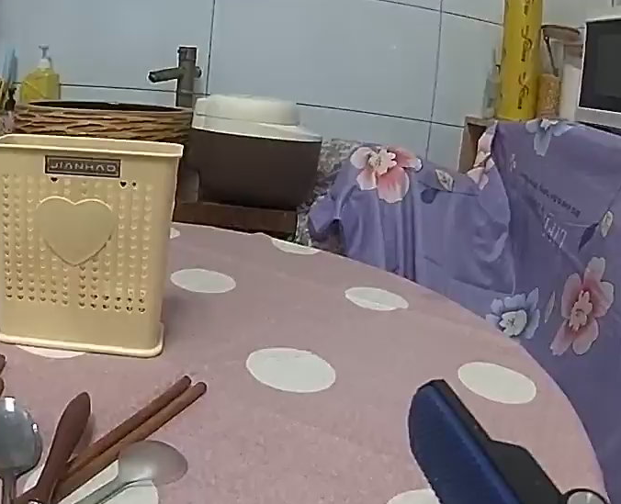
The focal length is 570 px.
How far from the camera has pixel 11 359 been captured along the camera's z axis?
0.36 metres

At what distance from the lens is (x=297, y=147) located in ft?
3.09

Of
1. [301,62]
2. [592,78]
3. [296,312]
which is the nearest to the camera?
[296,312]

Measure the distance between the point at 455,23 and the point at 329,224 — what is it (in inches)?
30.87

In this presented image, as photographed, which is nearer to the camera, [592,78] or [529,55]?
[592,78]

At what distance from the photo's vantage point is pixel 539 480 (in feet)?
0.26

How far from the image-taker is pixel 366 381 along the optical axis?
1.402 feet

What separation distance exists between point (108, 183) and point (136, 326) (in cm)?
11.1

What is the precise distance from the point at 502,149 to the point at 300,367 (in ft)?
3.18

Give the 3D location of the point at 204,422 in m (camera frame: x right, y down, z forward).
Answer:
(-0.063, 0.108, 0.339)

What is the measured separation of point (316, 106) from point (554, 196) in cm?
66.1

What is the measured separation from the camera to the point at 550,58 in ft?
4.04

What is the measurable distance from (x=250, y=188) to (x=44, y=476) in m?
0.75

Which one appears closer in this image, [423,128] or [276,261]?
[276,261]

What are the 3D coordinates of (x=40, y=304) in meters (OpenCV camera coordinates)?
(-0.198, 0.041, 0.384)

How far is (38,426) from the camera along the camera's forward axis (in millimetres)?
297

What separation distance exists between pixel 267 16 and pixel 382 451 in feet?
4.01

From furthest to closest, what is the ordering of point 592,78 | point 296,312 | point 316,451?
point 592,78 > point 296,312 > point 316,451

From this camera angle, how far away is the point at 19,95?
1.21 metres

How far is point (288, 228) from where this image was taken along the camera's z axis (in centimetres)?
99.2

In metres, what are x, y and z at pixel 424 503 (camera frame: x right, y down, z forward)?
(0.070, 0.139, 0.292)

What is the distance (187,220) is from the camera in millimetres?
964

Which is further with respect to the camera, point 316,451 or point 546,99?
point 546,99
